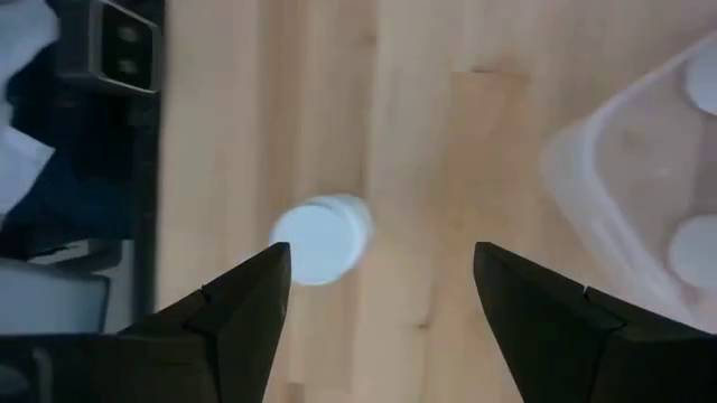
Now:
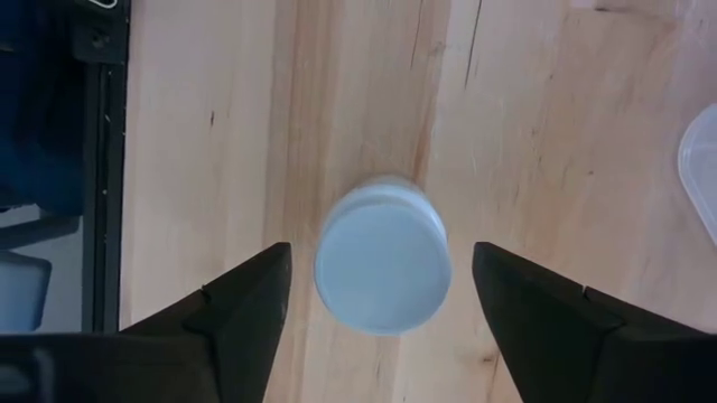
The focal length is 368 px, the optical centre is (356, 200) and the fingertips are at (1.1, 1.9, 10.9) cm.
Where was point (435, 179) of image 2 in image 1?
[374, 194]
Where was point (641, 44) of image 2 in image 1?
[508, 94]
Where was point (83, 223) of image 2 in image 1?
[131, 243]
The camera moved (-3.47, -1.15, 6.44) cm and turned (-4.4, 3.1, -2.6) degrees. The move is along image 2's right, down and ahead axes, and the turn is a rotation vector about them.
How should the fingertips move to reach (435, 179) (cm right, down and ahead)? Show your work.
Match in image 1: (374, 194)
Lens distortion: small
With the camera's turn undone = (374, 194) rotated by (4.4, -3.1, 2.6) degrees = (355, 166)
Parallax in x = 355 - 435 = -80 px
Pixels from centre = 355 - 356 = -1 px
Depth = (focal length * move right - pixels from centre * move ahead) / parallax = (368 * (-3.47) - (-1) * 6.44) / (-80) = (-1276.96 - (-6.44)) / (-80) = -1270.52 / (-80) = 15.9 cm
Right of the camera = (x - centre x) * depth / focal length = (435 - 356) * 15.9 / 368 = 3.4 cm
Down from the camera = (y - centre y) * depth / focal length = (179 - 200) * 15.9 / 368 = -0.9 cm
Offset = (right, down, depth) - fingertips = (3.4, -0.9, 15.9) - (1.1, 1.9, 10.9) = (2.3, -2.8, 5.0) cm
Would closing now pinch that exact spot? no
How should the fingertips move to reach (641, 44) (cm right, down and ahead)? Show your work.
Match in image 1: (508, 94)
Lens distortion: small
With the camera's turn undone = (508, 94) rotated by (4.4, -3.1, 2.6) degrees = (494, 72)
Parallax in x = 494 - 641 = -147 px
Pixels from centre = 494 - 356 = 138 px
Depth = (focal length * move right - pixels from centre * move ahead) / parallax = (368 * (-3.47) - 138 * 6.44) / (-147) = (-1276.96 - 888.72) / (-147) = -2165.68 / (-147) = 14.7 cm
Right of the camera ≈ 11.5 cm
Down from the camera ≈ -6.4 cm
Offset = (right, down, depth) - fingertips = (11.5, -6.4, 14.7) - (1.1, 1.9, 10.9) = (10.4, -8.3, 3.8) cm
Would closing now pinch that exact spot? no
